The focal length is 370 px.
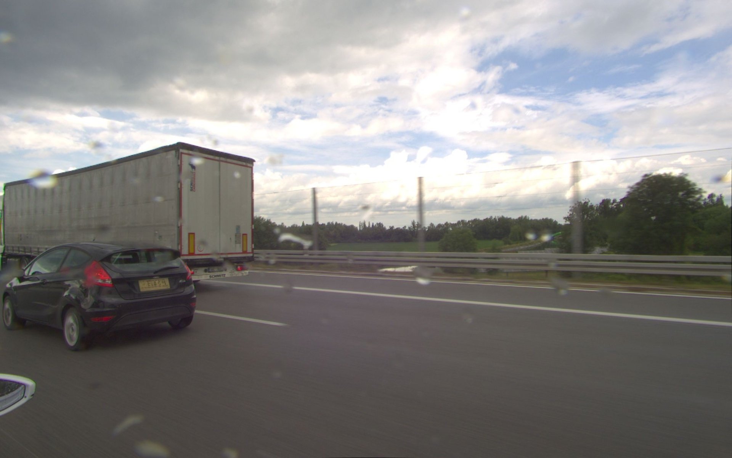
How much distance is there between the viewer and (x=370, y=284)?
491 inches

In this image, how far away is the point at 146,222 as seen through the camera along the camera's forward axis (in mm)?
10888

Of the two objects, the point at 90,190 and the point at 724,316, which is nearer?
the point at 724,316

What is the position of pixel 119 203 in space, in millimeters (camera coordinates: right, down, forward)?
(-7800, -991, 11803)

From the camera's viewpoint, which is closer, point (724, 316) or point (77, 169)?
point (724, 316)

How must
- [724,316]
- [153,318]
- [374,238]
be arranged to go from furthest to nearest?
[374,238] → [724,316] → [153,318]

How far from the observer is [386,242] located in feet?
57.0

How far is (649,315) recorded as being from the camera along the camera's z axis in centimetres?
736

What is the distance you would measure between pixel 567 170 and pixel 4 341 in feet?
50.3

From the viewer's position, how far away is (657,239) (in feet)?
151

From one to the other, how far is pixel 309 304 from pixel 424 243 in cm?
868

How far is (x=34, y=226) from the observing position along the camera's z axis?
15530 millimetres

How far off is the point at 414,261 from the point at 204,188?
843cm

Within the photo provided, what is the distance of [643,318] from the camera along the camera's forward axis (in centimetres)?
708

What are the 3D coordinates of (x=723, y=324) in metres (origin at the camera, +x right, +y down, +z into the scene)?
(6.19, 1.48, 6.51)

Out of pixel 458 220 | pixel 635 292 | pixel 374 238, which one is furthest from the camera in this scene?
pixel 374 238

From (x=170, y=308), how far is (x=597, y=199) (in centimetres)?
1334

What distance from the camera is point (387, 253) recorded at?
1598cm

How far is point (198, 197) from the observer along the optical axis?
9557 millimetres

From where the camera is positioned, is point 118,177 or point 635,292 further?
point 118,177

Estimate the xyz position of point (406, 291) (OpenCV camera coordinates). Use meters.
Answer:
(1.16, 1.53, 10.73)

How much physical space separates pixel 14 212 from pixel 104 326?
58.7 feet

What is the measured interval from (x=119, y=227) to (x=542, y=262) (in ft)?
45.2
